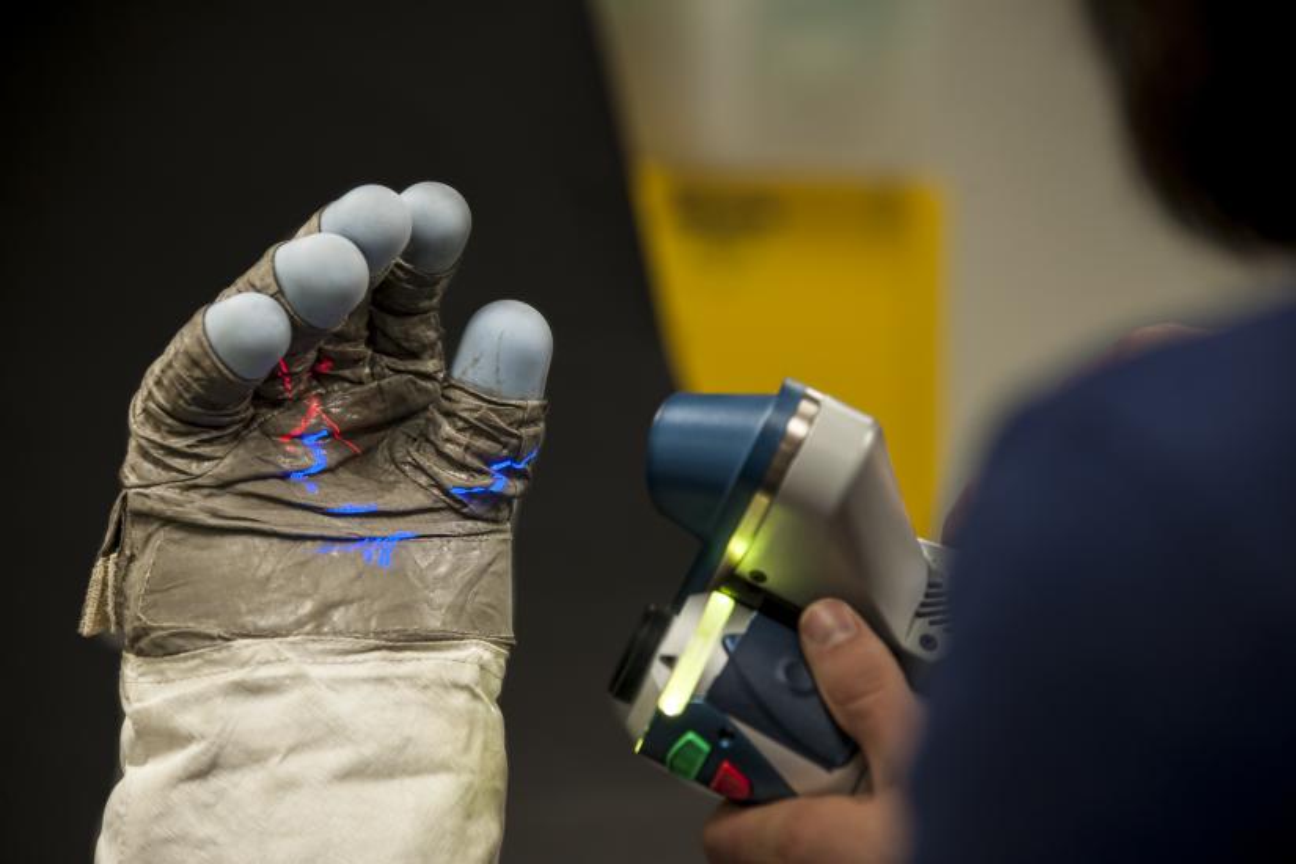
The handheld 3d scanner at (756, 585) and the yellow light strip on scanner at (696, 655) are 5.0 centimetres apart.
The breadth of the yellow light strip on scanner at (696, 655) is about 1.3 centimetres.
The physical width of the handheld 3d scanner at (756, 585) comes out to 13.7 centimetres.
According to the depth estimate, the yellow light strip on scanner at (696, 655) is 111.0 centimetres from the camera.
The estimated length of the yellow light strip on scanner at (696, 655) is 7.0 centimetres.
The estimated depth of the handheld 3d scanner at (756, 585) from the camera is 112.3 centimetres.
